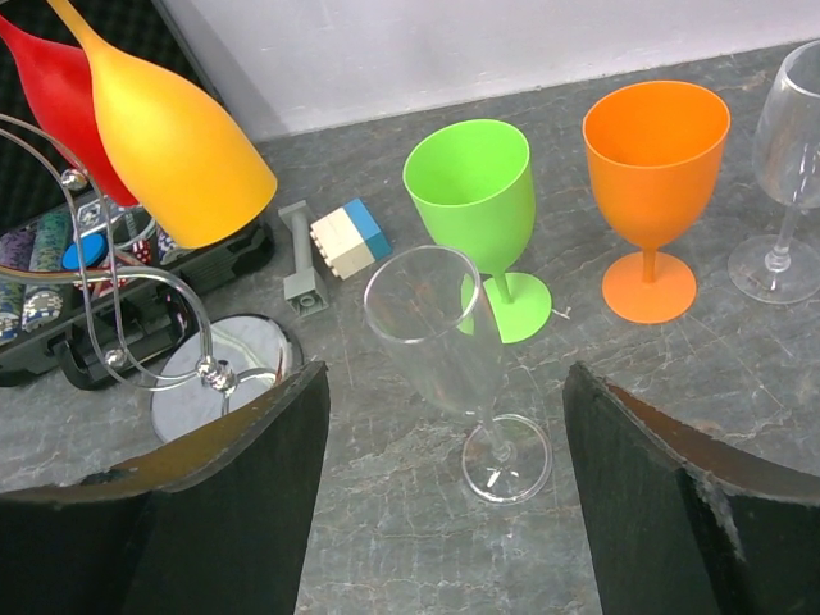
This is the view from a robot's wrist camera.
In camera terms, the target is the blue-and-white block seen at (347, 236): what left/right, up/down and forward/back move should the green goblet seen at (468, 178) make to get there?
Left: 4.5 in, then down: 0.9 in, then forward: 5.8 in.
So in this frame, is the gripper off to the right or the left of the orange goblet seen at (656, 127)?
Left.
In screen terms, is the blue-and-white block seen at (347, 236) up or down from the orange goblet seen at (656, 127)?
Down.
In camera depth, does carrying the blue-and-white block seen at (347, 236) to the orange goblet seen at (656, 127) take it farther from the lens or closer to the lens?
Closer.
